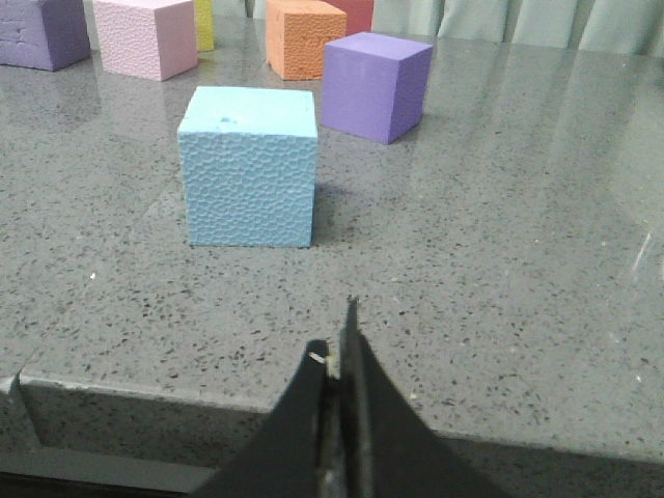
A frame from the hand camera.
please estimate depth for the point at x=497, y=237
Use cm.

27.7 centimeters

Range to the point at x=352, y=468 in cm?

8.7 centimeters

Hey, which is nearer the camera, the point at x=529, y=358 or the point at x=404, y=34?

the point at x=529, y=358

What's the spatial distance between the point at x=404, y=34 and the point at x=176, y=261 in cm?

57.0 centimeters

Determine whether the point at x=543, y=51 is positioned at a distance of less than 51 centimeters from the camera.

no

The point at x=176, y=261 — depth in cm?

23.9 centimeters

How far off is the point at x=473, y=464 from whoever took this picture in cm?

17.7 centimeters

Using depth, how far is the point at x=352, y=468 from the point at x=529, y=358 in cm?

13.9 centimeters

